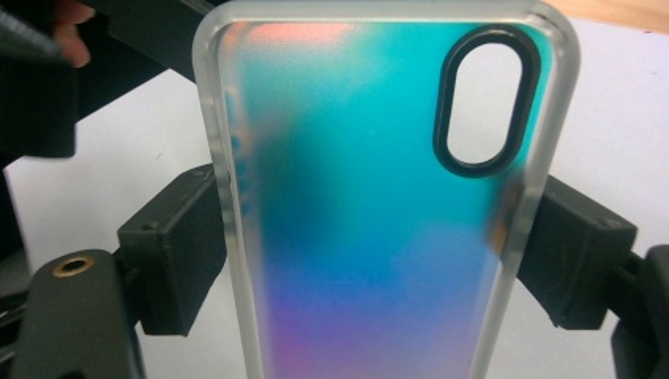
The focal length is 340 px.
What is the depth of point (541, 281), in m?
0.078
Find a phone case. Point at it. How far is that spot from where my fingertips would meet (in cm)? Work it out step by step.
Where the fingertips would meet: pixel (361, 209), depth ≈ 11.2 cm
Phone case: pixel (377, 226), depth ≈ 7.6 cm
Forward = object depth − fingertip depth = 7.6 − 11.2 = -3.6 cm
Right of the fingertips ≈ 0.1 cm
Down from the fingertips ≈ 0.2 cm
Distance = √(forward² + right² + down²) = √((-3.6)² + 0.1² + 0.2²) = 3.6 cm
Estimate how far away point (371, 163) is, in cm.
7.0
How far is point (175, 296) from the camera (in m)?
0.063
